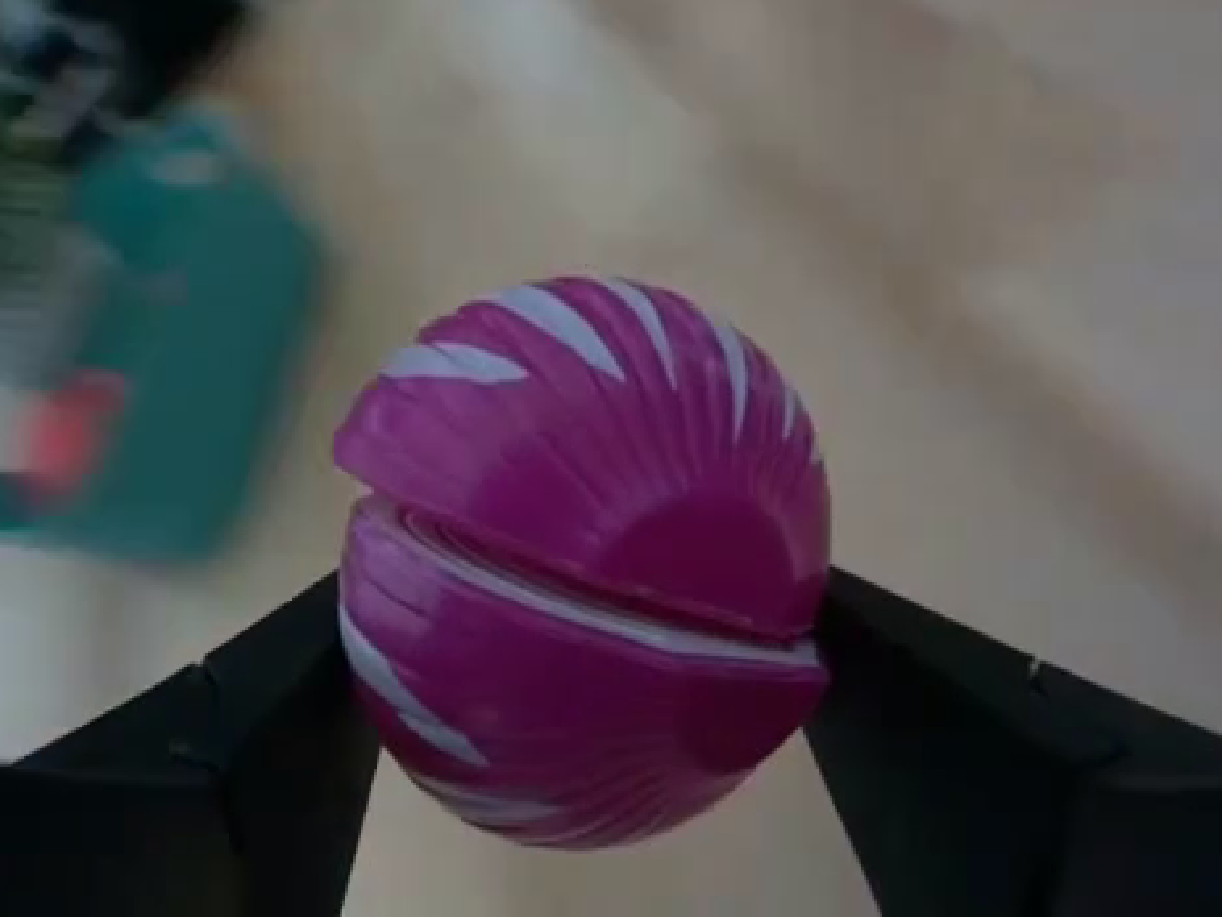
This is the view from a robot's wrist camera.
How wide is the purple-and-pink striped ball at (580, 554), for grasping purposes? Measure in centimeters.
Around 4.6cm

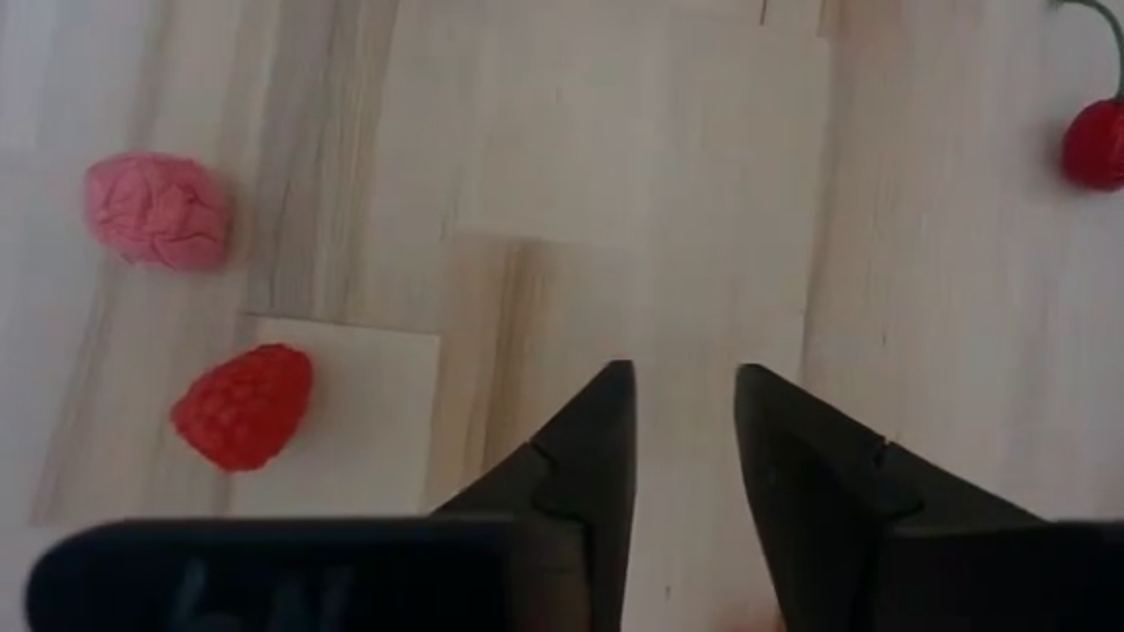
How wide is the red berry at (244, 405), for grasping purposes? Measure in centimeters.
Around 2.8cm

